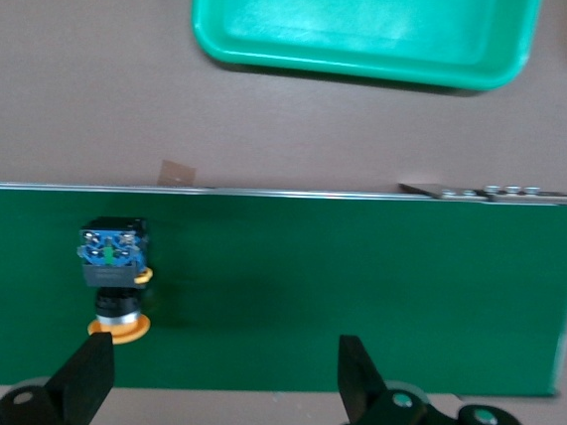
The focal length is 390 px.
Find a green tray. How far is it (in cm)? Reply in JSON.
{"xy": [447, 25], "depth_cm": 30.1}
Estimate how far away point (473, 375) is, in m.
0.286
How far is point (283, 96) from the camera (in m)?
0.312
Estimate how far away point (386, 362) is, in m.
0.282
